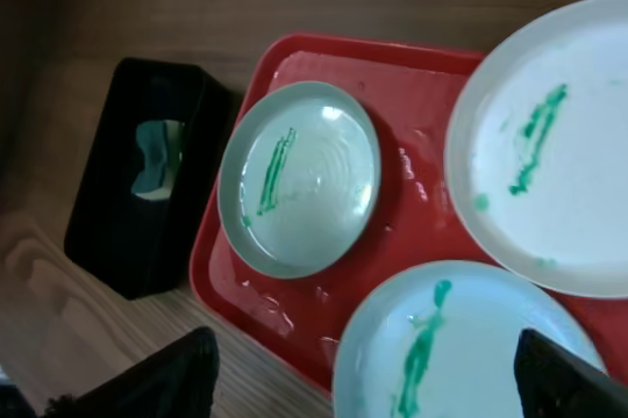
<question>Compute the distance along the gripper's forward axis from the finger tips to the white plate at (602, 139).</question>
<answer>About 0.173 metres</answer>
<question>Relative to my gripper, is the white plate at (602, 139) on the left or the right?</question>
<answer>Right</answer>
